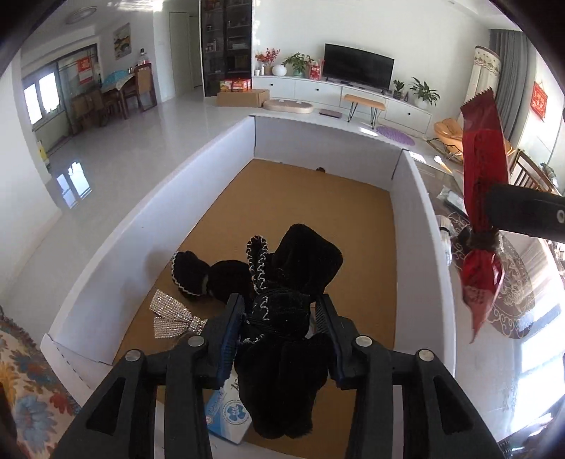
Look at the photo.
Operator: In terms of depth, which comes first from the camera: the spot at pixel (307, 94) or the spot at pixel (337, 202)?
Robot: the spot at pixel (337, 202)
Operator: So how far away from us is the spot at pixel (205, 362) in this picture in centimetres?
Robot: about 6.8 centimetres
Operator: Depth of the spot at pixel (197, 126) minus depth of the spot at pixel (189, 162) in centimetres?
Robot: about 183.0 centimetres
Operator: Is the spot at pixel (235, 91) more distant from the camera than 100 centimetres? True or false?
Robot: true
Operator: Work out how far the spot at pixel (395, 231) is from the camera's viewpoint. Answer in centimetres.
Robot: about 32.0 centimetres
Operator: Distance, the spot at pixel (205, 362) to the spot at pixel (307, 94) in centimetres?
Robot: about 301.4 centimetres
